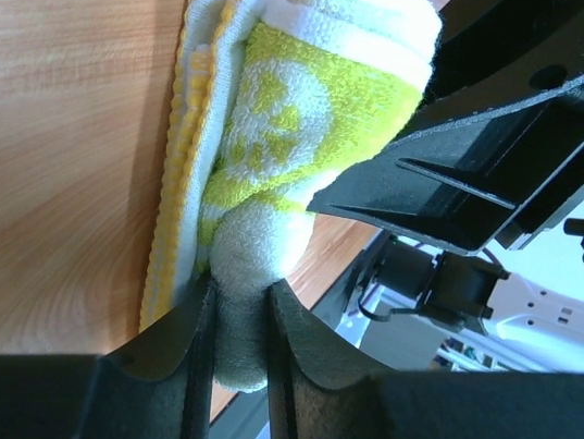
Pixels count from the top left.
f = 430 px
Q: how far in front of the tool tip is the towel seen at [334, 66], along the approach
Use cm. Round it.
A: About 1 cm, forward only.
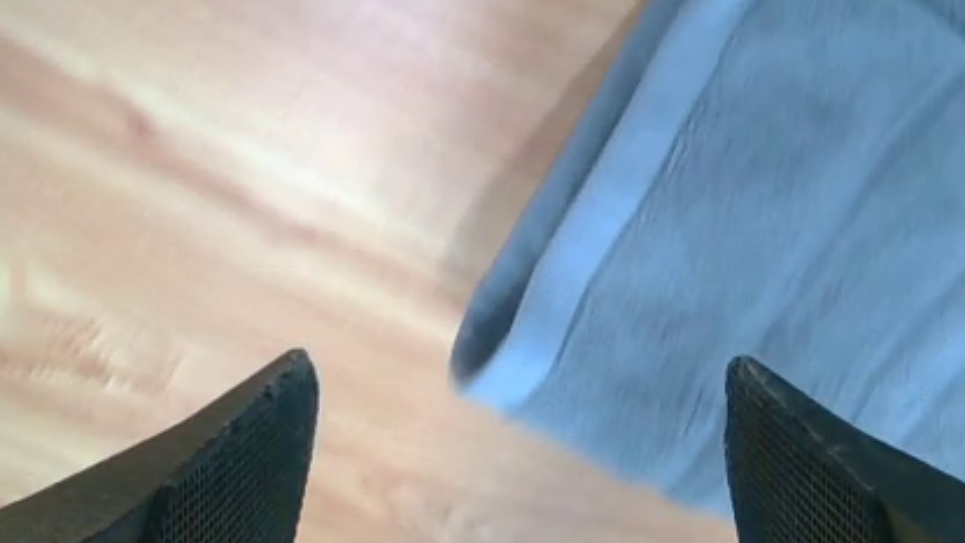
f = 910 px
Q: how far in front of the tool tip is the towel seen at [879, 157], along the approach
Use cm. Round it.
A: About 10 cm, forward only.
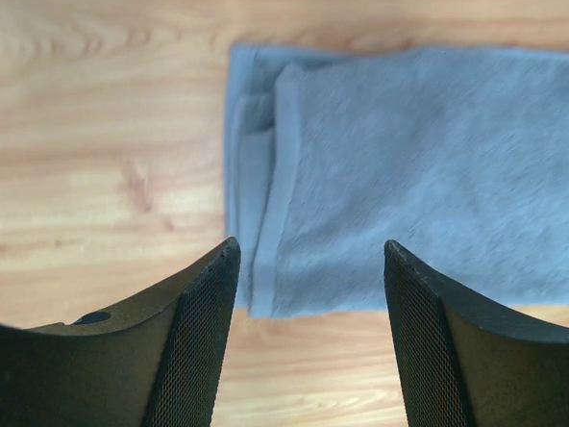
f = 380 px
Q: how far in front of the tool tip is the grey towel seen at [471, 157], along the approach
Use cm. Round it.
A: About 11 cm, forward only.
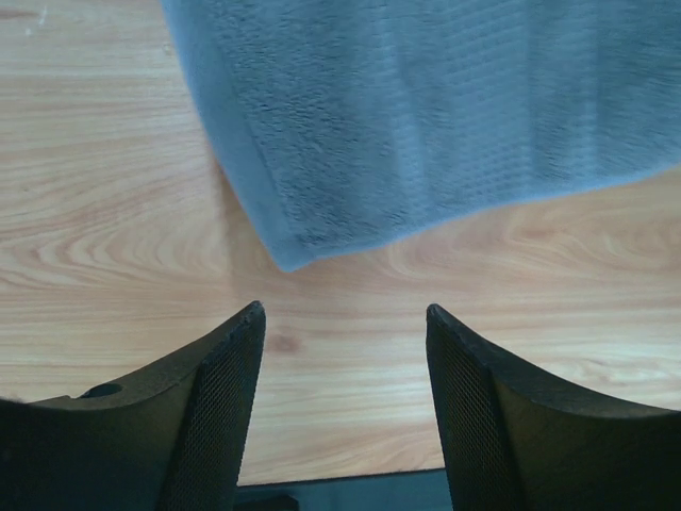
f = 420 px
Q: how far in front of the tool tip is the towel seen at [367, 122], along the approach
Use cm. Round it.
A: About 5 cm, forward only.
